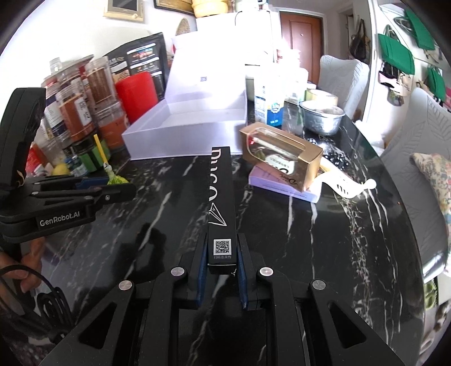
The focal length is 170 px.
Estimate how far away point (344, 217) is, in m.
0.17
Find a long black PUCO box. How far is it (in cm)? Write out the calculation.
Pixel: (221, 238)
Opposite edges: (209, 210), (235, 210)
Size in the image = 235 - 209 = 26 px
Physical size ≈ 1.8 cm
Depth = focal length × physical size / size in the image = 170 × 1.8 / 26 = 11.8 cm
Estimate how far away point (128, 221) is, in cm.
20.1
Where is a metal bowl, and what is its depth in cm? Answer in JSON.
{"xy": [321, 118], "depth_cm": 26.6}
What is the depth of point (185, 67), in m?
0.41
